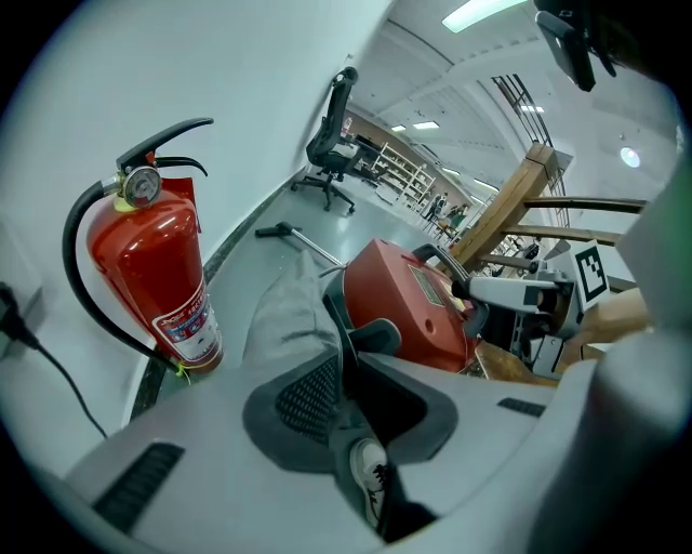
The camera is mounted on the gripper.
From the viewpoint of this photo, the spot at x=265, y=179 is 69.7 cm away.
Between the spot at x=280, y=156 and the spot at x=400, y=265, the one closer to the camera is the spot at x=400, y=265.
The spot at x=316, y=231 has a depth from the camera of 103.1 cm.
